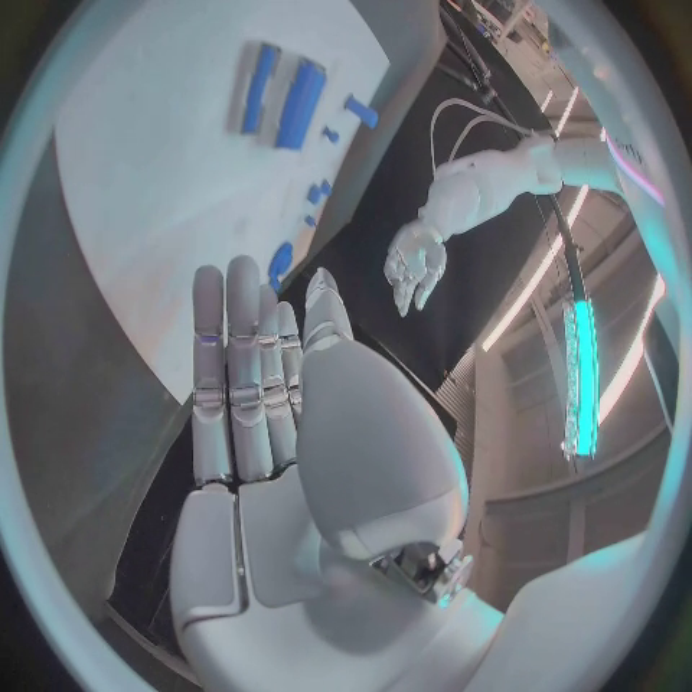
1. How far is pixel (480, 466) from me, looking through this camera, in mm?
approx. 1345 mm
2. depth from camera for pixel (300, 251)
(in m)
approx. 0.438 m
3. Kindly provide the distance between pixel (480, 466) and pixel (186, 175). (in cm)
approx. 209.6 cm
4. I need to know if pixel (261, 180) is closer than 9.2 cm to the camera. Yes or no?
no
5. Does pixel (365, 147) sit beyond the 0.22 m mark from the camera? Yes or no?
yes
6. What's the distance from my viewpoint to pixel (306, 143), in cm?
approx. 17.6 cm
